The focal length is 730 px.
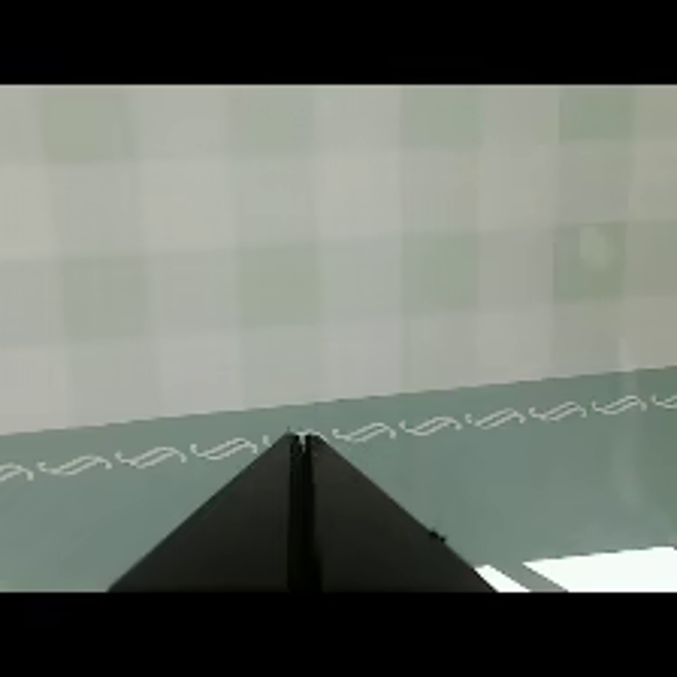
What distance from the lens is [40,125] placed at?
0.302 meters

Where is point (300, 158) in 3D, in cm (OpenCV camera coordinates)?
(-0.7, -8.6, 32.4)

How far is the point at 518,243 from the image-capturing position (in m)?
0.353

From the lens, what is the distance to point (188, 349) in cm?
33.5

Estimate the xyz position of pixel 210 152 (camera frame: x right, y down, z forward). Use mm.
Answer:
(-46, -86, 316)

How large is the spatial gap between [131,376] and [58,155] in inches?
3.97

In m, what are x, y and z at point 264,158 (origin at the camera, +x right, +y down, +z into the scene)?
(-0.023, -0.085, 0.321)

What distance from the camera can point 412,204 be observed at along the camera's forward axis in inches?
13.31

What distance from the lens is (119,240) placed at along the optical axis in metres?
0.319

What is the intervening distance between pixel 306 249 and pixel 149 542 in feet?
0.528

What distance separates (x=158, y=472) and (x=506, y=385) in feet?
0.585

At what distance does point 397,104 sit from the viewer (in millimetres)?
326

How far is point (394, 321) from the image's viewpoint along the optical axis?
352mm

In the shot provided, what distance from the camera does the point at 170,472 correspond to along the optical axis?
13.68 inches

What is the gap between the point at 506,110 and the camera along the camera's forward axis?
33.5cm

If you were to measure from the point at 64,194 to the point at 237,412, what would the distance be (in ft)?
0.409

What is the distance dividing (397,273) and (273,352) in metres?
0.070

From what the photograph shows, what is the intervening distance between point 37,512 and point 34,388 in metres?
0.058
